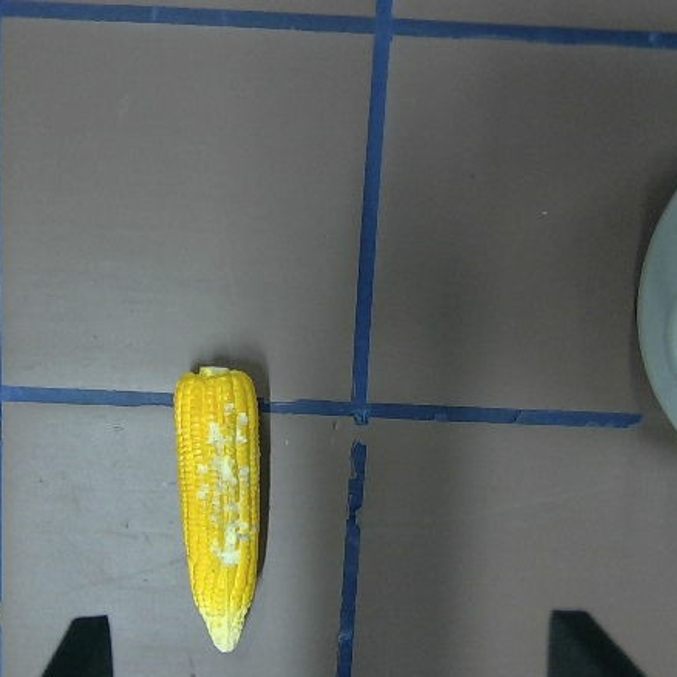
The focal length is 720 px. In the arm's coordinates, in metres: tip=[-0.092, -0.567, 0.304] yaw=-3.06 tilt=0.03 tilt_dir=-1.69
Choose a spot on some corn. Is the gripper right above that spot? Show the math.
Corn: pixel (218, 441)
Going straight down, the gripper lands at: (288, 423)
Gap right in the image ≈ -0.042 m
Gap up in the image ≈ -0.002 m
Image right, in the arm's axes = (cos(yaw), sin(yaw)) = (cos(-3.06), sin(-3.06)) = (-0.997, -0.082)
Image up, in the arm's axes = (-sin(yaw), cos(yaw)) = (0.082, -0.997)
Move = gap right · image right + gap up · image up = -0.042 · (-0.997, -0.082) + (-0.002) · (0.082, -0.997) = (0.042, 0.005) m
Goal = tip + move = (-0.092, -0.567) + (0.042, 0.005) = (-0.050, -0.562) m
Distance to move = √(0.042² + 0.005²) = 0.042 m
Lined up (within 0.02 m)? 0.042 ≥ 0.02, so no
